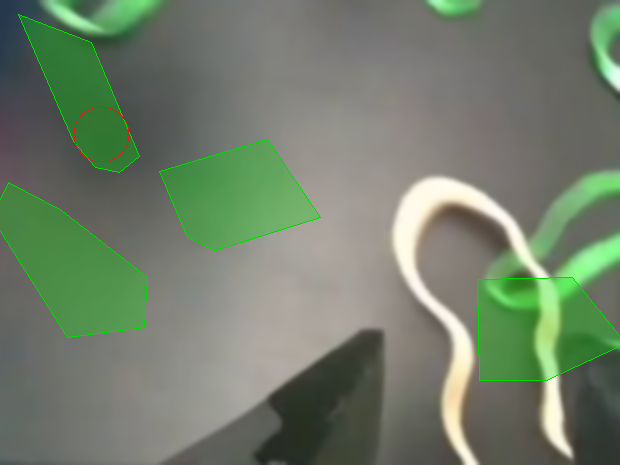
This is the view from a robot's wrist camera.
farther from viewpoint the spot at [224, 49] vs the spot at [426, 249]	The spot at [224, 49].
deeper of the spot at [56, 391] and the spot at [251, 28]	The spot at [251, 28].
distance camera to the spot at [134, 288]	23.4 cm.
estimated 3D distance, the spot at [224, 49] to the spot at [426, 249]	12.5 cm.
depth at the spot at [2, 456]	22.0 cm.
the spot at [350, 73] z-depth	25.3 cm.
